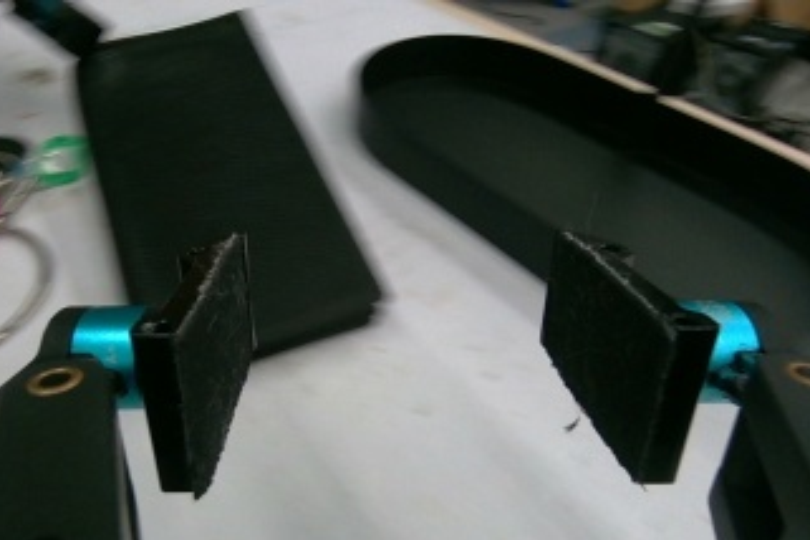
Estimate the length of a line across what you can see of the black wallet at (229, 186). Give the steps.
Actual size ≈ 9.4 cm
Edge pixels: (110, 217), (313, 166)
Size in the image = √((313 − 110)² + (217 − 166)²) = 209 px
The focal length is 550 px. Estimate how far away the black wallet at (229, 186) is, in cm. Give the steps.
Depth = focal length × actual size / size in the image = 550 × 9.4 / 209 = 24.7 cm
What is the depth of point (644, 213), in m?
0.295
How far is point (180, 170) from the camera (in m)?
0.256
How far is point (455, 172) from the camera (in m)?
0.262
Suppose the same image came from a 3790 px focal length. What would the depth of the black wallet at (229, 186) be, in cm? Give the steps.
Depth = focal length × actual size / size in the image = 3790 × 9.4 / 209 = 170.5 cm
